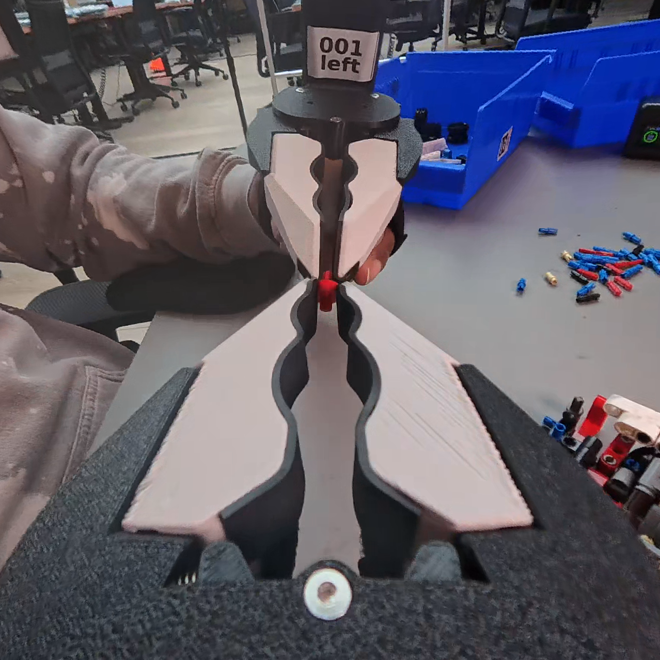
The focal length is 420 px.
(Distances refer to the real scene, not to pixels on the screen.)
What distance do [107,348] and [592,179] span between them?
53.5 cm

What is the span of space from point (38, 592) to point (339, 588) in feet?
0.131

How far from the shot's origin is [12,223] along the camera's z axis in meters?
0.344

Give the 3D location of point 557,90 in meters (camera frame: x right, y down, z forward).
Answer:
(0.365, -0.385, 0.661)

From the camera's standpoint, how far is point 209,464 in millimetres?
73

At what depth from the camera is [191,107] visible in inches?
159.51

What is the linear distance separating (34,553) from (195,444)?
2.7 centimetres

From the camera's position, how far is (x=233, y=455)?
0.074m

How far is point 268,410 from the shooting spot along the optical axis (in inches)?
3.30

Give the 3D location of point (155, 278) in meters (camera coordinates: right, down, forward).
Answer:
(-0.156, -0.047, 0.373)

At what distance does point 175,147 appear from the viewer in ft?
10.360

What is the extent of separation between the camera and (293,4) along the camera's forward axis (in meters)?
2.540

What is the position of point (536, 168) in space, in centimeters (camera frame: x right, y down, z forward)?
(25.4, -19.9, 50.8)

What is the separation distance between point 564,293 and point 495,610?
0.324m

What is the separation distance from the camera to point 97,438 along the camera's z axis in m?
0.262

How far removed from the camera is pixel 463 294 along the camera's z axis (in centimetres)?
33.7
